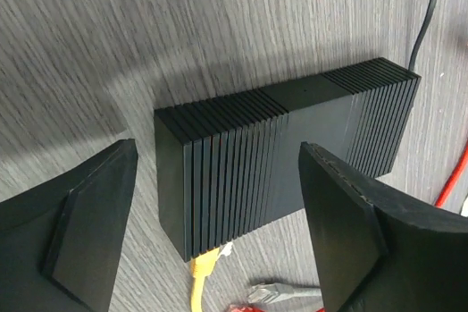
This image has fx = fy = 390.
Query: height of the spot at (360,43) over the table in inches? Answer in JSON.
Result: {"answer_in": 0.0}
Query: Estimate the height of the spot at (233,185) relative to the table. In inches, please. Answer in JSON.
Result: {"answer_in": 1.1}
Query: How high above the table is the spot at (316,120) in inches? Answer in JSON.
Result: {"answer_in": 1.0}
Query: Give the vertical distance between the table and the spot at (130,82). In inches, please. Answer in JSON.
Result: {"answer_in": 0.0}
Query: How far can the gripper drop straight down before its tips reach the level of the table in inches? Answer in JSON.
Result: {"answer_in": 1.1}
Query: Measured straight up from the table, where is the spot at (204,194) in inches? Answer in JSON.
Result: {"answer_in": 1.1}
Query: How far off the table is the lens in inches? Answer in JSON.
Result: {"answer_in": 5.3}
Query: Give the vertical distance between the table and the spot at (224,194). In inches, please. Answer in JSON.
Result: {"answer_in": 1.1}
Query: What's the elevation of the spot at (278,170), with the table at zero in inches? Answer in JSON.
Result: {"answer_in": 1.0}
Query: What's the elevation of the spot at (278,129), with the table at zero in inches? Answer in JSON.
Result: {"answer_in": 1.0}
